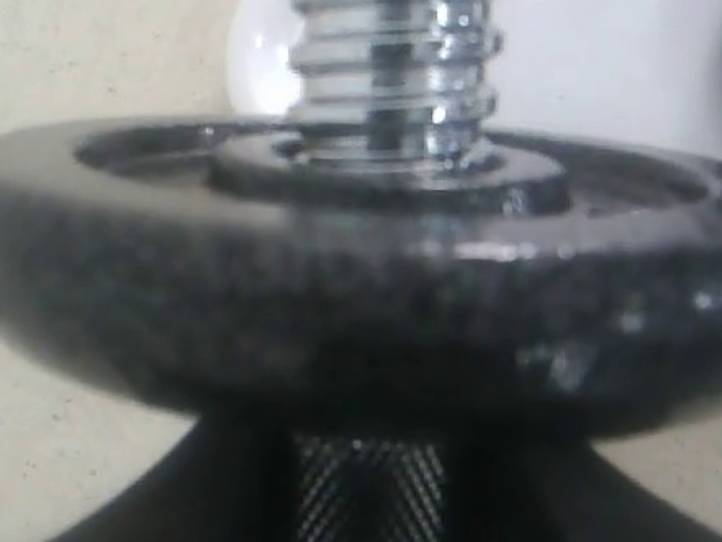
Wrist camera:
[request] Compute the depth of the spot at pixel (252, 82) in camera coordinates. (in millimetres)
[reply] 183 millimetres
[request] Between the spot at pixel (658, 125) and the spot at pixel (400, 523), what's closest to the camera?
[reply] the spot at pixel (400, 523)
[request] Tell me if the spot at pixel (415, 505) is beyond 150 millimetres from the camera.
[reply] no
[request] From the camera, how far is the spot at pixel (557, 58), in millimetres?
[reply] 187 millimetres
